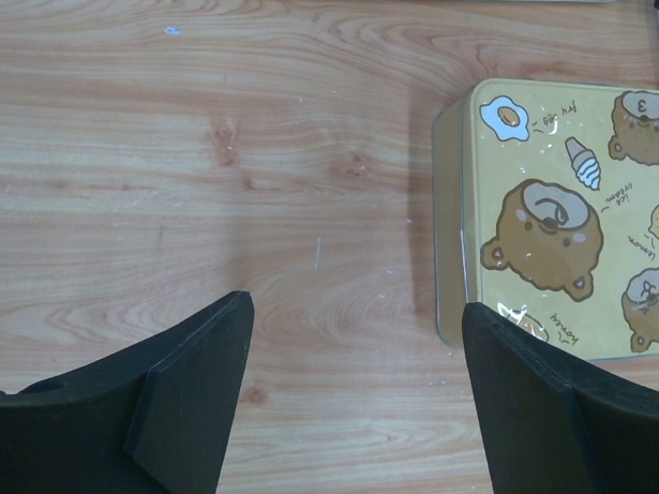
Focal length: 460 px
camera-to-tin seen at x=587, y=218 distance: 29 cm.
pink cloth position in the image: Pink cloth not visible.
